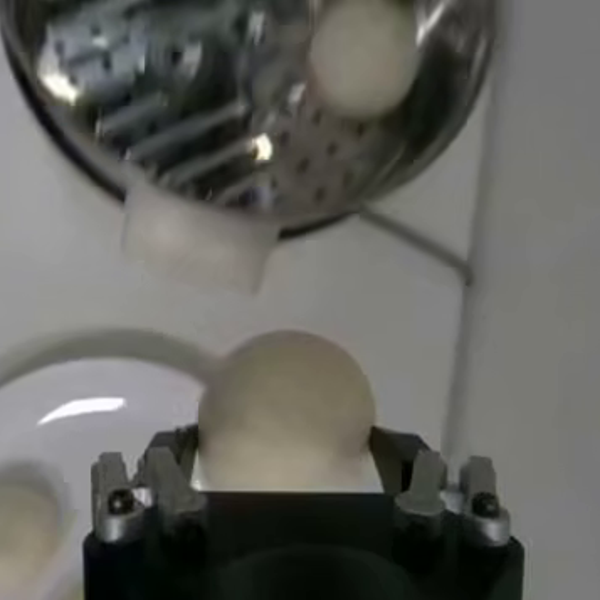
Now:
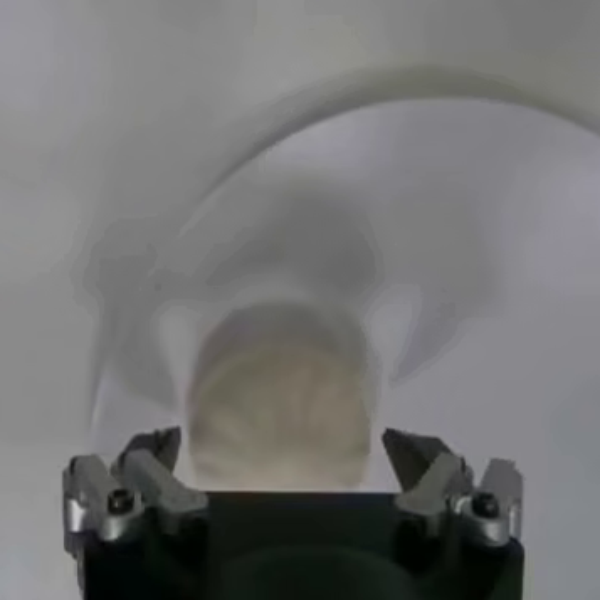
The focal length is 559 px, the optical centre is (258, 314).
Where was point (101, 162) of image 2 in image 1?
out of view
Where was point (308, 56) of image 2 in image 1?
[41, 320]
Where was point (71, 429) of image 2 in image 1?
out of view
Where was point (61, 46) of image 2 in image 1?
out of view
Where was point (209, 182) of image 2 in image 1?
out of view
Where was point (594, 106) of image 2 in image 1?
[211, 350]
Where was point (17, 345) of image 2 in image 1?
out of view
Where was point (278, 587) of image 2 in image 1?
on the gripper
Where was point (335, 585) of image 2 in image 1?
on the gripper
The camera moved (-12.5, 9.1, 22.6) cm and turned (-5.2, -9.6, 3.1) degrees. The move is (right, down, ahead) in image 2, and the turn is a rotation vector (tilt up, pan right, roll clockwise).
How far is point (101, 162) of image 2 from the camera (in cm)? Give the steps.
Same point in image 1: out of view, so can't triangulate
Depth ≈ 25.2 cm
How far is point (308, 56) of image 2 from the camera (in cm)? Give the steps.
Same point in image 1: (41, 320)
Lens distortion: small
Without the rotation = (41, 320) rotated by (5.2, 9.6, -3.1) degrees = (142, 279)
Disparity in y = 279 − 56 = 223 px
Pixels from centre = 279 − 314 = -35 px
Depth = (focal length × move down − pixels from centre × move ahead) ÷ disparity = (559 × 9.1 − (-35) × 22.6) ÷ 223 = (5086.9 − (-791)) ÷ 223 = 5877.9 ÷ 223 = 26.4 cm
